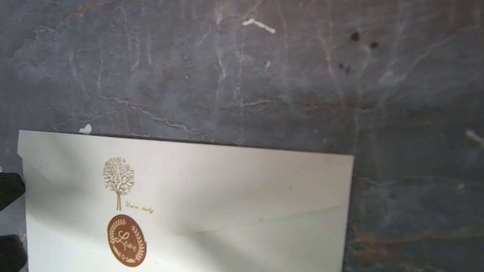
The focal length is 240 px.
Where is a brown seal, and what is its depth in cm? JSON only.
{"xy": [127, 240], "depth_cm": 14.7}
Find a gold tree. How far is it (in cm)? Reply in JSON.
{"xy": [119, 179], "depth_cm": 14.4}
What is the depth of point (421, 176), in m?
0.081
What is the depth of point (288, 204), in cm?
10.2
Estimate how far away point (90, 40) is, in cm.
14.2
